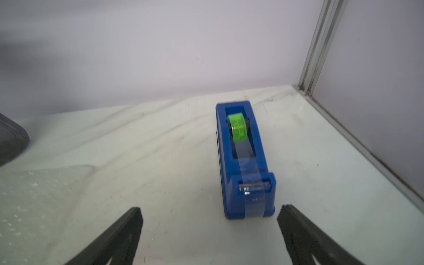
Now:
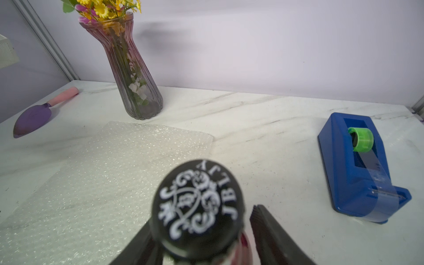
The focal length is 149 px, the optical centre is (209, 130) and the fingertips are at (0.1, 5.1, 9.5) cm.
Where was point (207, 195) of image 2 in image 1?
out of view
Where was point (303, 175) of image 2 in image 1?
[198, 183]
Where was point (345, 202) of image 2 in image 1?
[229, 205]
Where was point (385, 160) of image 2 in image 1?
[260, 144]
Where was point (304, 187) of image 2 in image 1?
[197, 199]
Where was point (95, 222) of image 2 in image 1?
out of view
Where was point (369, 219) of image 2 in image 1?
[254, 216]
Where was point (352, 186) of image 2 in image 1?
[228, 185]
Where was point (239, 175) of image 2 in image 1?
[118, 211]
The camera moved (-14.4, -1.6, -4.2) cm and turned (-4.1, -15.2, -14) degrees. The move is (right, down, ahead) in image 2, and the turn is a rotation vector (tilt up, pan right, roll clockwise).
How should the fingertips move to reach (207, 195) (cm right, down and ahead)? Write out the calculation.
Match in image 1: out of view, so can't triangulate
Estimated depth ≈ 6.2 cm
Right of the camera ≈ -0.1 cm
Down from the camera ≈ 2.5 cm
From the fingertips = (right, down, depth) − fingertips = (-0.1, 2.5, 6.2) − (0.1, 5.1, 9.5) = (-0.2, -2.6, -3.3) cm
Between the fingers? no
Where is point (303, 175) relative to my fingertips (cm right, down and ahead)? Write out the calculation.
Match in image 1: (198, 183)
Lens distortion: small
Corrected for the turn = (198, 183) rotated by (4.1, 15.2, 14) degrees = (226, 172)
Parallax in x = 226 − 303 = -77 px
Pixels from centre = 226 − 209 = 17 px
Depth = (focal length × move right − pixels from centre × move ahead) ÷ parallax = (149 × (-14.4) − 17 × (-4.2)) ÷ (-77) = (-2145.6 − (-71.4)) ÷ (-77) = -2074.2 ÷ (-77) = 26.9 cm
Right of the camera ≈ 17.0 cm
Down from the camera ≈ 7.7 cm
From the fingertips = (right, down, depth) − fingertips = (17.0, 7.7, 26.9) − (0.1, 5.1, 9.5) = (16.9, 2.6, 17.4) cm
Between the fingers? no
